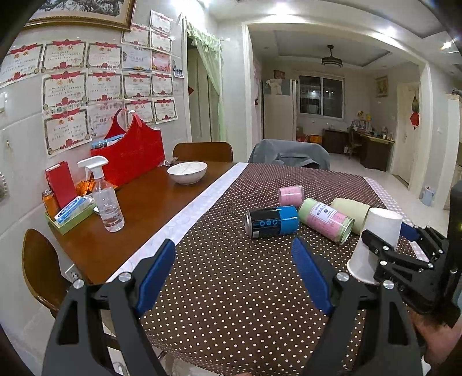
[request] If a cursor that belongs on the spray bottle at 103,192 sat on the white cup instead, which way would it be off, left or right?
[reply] Right
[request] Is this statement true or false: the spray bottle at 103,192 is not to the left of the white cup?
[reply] False
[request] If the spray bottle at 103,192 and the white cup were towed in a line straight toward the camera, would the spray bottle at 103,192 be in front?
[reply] No
